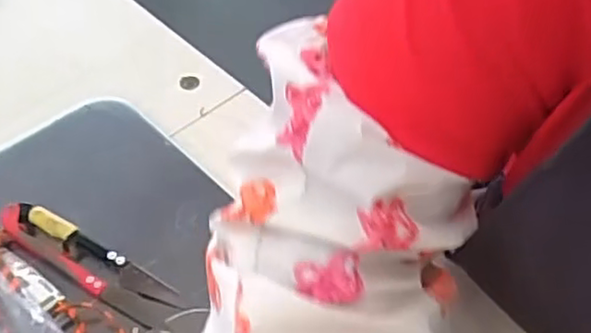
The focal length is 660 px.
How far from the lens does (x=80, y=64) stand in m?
0.435

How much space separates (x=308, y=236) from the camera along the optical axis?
0.227 metres

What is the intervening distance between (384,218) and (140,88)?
24.1cm

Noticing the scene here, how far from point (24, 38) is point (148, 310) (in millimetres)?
232

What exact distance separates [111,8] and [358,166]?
12.23 inches

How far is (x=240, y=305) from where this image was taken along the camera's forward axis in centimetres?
22.3

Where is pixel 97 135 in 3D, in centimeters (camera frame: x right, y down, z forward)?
(-11.0, -1.7, 38.7)

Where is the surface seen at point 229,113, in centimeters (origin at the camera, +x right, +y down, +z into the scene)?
(-3.8, -3.1, 40.0)

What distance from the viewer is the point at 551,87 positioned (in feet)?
0.644

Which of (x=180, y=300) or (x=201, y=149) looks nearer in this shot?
(x=180, y=300)

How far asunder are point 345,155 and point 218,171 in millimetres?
167

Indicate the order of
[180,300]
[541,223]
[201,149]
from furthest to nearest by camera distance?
[201,149]
[180,300]
[541,223]

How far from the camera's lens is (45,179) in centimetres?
36.7

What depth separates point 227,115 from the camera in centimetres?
39.9

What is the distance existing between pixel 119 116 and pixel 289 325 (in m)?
0.222

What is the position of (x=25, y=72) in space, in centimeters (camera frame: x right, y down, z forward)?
(-16.6, -5.8, 43.3)

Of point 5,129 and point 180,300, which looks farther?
point 5,129

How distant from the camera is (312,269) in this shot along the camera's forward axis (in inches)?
8.94

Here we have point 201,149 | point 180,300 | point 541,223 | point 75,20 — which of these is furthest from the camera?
point 75,20

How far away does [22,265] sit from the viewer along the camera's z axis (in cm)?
32.9

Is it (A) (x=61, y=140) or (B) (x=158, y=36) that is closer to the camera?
(A) (x=61, y=140)

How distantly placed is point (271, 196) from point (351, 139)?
0.045 meters

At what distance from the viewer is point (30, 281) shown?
0.320 meters
